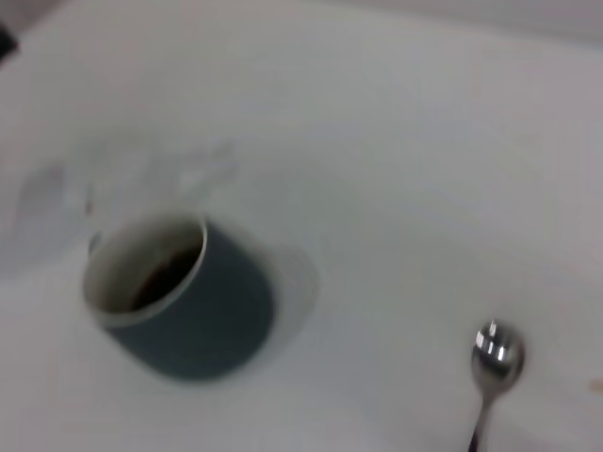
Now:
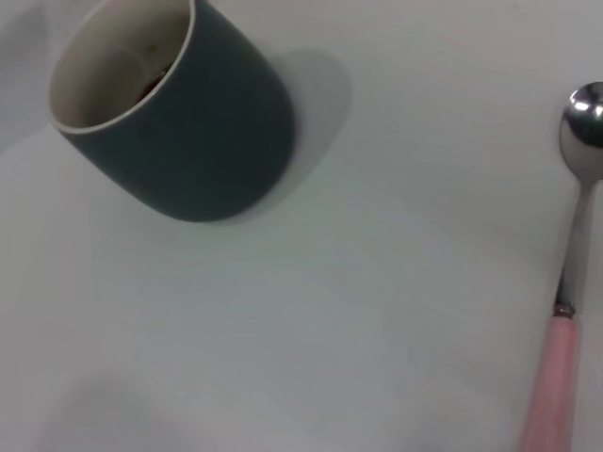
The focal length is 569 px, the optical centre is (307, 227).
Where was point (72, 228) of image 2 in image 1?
[71, 371]
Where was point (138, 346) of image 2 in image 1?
out of view
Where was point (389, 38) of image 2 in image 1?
[352, 249]
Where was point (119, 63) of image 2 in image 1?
[139, 254]
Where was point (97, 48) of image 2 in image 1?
[124, 244]
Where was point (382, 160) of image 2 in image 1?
[338, 352]
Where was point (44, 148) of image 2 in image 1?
[55, 292]
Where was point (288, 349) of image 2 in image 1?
out of view
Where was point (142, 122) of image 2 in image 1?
[156, 320]
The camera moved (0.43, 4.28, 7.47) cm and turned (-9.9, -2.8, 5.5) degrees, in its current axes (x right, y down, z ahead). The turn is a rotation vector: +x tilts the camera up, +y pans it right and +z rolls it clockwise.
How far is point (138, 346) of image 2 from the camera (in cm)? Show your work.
Match in image 1: out of view, so can't triangulate
Depth by eye ≈ 28.4 cm
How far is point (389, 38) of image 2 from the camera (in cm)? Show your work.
Match in image 1: (352, 249)
Lens distortion: small
Without the rotation = (352, 249) rotated by (9.9, 2.8, -5.5) degrees = (378, 144)
Shift in y = 144 - 38 = 106 px
Pixels from centre = 144 - 227 = -83 px
Depth = (focal length × move down - pixels from centre × move ahead) / shift = (569 × 4.28 - (-83) × 7.47) / 106 = (2435.32 - (-620.01)) / 106 = 3055.33 / 106 = 28.8 cm
